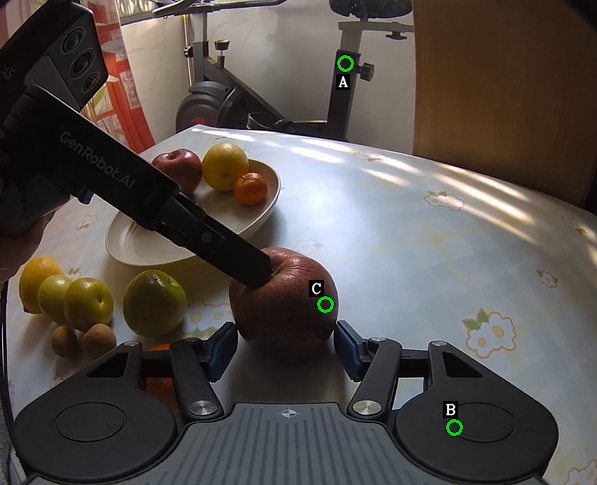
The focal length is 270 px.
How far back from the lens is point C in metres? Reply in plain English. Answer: From the viewpoint of this photo, point C is 0.125 meters away.
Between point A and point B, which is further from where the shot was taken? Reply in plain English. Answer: Looking at point B and point A, the one further back is point A.
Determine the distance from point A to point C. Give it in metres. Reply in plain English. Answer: Straight-line distance, point A to point C: 0.740 meters.
